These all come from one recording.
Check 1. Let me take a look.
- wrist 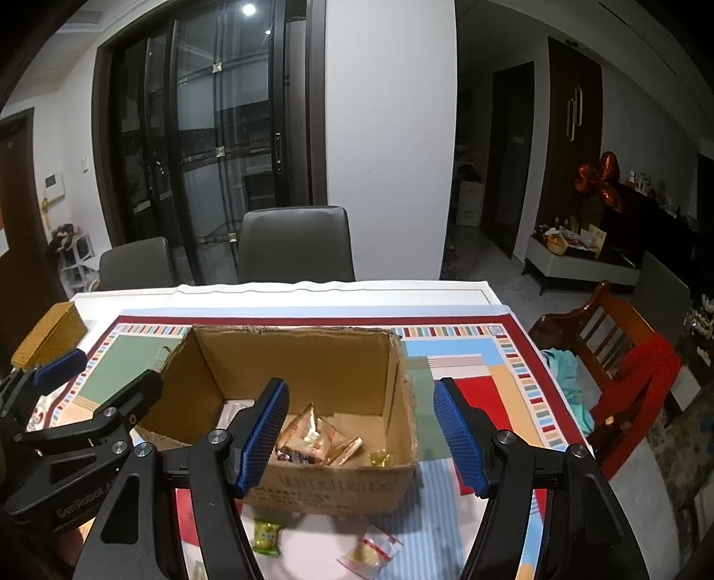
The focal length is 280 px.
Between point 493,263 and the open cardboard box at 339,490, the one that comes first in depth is the open cardboard box at 339,490.
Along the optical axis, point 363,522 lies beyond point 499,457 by 163 mm.
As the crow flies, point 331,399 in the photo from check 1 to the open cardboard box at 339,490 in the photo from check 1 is 158 mm.
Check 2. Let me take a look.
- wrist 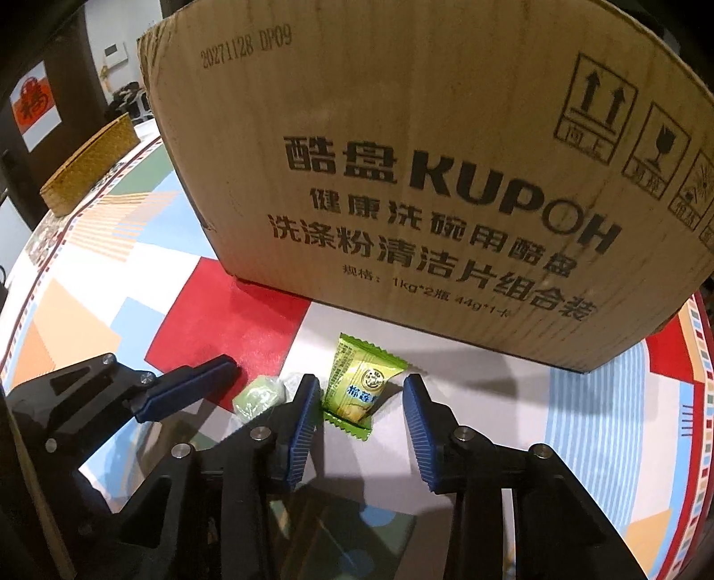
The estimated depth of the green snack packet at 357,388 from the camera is 113 mm.
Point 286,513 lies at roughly 98 mm from the camera.
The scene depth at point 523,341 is 113 mm.
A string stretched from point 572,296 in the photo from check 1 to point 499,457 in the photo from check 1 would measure 2636 mm.
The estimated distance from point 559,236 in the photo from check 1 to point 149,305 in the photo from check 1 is 2500 mm.
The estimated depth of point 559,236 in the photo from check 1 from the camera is 1728 mm.
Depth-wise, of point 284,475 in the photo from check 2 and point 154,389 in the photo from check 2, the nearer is point 284,475 in the photo from check 2.
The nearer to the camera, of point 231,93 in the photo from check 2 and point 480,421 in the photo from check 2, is point 231,93 in the photo from check 2.
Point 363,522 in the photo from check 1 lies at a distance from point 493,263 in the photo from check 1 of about 2629 mm.
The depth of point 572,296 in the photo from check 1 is 1936 mm.
